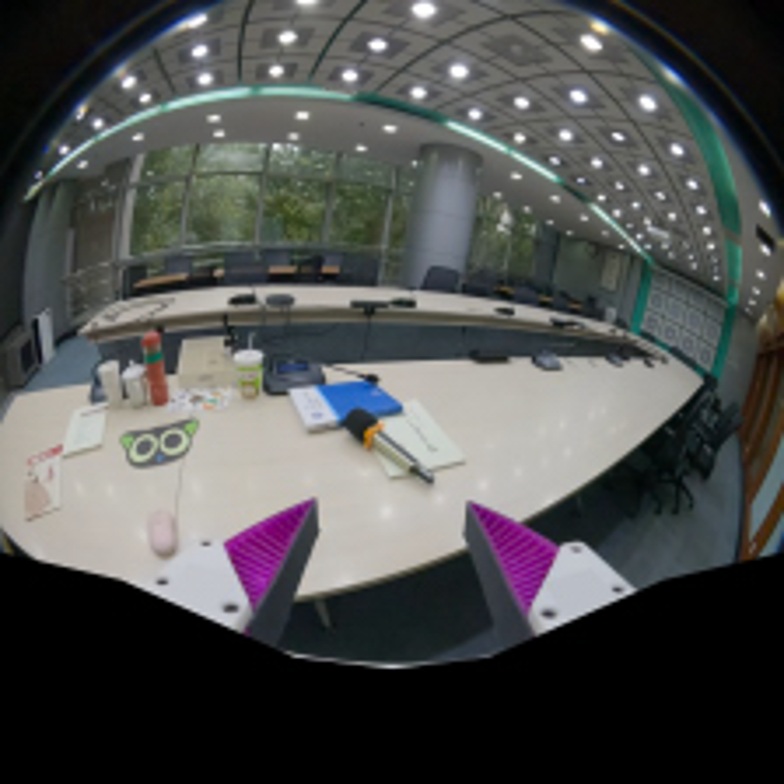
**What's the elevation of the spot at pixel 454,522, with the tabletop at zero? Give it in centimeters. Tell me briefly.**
Its height is 0.0 centimetres.

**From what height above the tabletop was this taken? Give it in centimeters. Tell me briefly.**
The camera is at 47.8 centimetres.

